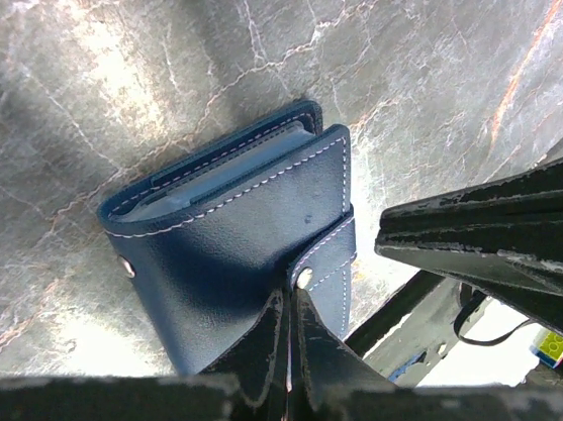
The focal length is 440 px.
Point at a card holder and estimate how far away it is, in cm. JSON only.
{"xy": [233, 224], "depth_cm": 12.4}
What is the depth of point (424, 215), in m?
0.111
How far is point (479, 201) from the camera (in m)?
0.100
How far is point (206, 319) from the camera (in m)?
0.137
